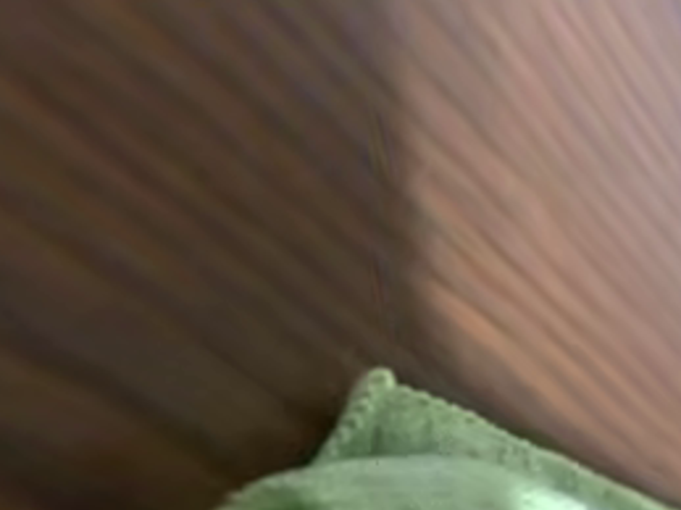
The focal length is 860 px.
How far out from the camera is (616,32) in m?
0.17

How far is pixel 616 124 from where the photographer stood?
6.56 inches

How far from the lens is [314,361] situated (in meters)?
0.11

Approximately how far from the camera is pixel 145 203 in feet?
0.31

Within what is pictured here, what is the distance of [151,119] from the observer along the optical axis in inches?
3.77

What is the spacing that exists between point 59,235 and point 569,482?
0.10m

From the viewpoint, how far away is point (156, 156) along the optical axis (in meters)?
0.10

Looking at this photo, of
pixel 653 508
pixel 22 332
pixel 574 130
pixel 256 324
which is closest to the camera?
pixel 22 332

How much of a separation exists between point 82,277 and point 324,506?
0.116 ft

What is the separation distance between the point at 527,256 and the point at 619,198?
3.3cm

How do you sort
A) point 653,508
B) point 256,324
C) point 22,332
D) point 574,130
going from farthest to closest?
point 653,508, point 574,130, point 256,324, point 22,332

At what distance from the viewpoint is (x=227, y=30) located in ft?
0.34

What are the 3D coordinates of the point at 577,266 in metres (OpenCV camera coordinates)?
(0.044, 0.002, 0.158)

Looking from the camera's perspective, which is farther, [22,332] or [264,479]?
[264,479]

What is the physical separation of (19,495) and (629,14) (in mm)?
141

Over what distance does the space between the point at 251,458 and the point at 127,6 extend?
0.06m

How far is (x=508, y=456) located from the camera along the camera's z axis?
0.14m

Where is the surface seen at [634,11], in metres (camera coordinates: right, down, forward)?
(0.058, -0.048, 0.170)

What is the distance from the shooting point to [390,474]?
103mm

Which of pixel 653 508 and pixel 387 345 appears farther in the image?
pixel 653 508

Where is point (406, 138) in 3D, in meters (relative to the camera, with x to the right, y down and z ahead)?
(0.010, -0.017, 0.125)

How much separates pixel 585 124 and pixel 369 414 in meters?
0.07

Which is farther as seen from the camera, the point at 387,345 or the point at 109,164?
the point at 387,345
